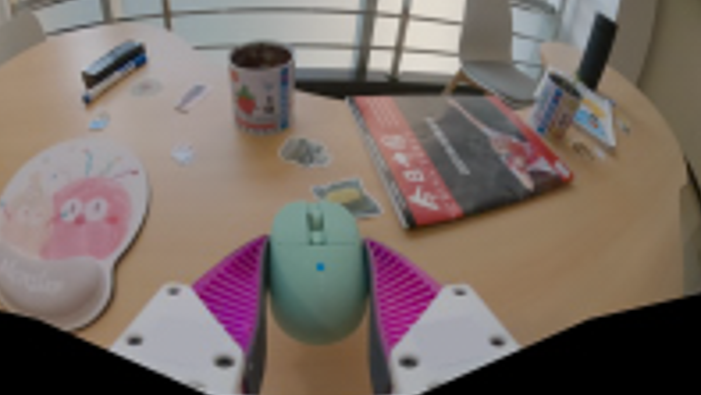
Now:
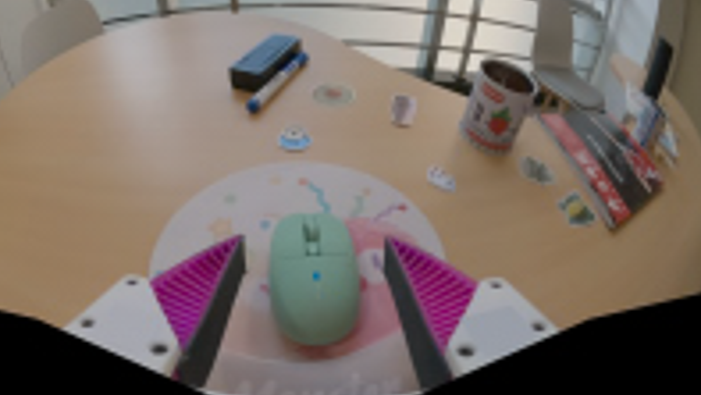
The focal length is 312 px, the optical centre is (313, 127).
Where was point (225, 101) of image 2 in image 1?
[77, 96]
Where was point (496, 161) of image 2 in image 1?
[255, 141]
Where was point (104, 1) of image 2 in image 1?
[55, 13]
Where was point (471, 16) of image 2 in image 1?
[401, 13]
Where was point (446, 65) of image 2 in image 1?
[378, 65]
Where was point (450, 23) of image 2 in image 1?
[380, 22]
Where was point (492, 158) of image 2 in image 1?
[251, 137]
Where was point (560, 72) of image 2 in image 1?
[493, 66]
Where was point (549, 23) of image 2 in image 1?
[480, 15]
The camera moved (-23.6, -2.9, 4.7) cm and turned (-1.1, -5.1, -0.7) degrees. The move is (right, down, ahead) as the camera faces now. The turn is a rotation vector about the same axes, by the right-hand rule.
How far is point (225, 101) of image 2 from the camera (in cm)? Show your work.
Match in image 1: (77, 96)
Lens distortion: too large to triangulate
Depth ≈ 37.9 cm
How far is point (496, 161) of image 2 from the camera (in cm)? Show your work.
Match in image 1: (255, 141)
Lens distortion: too large to triangulate
Depth ≈ 30.0 cm
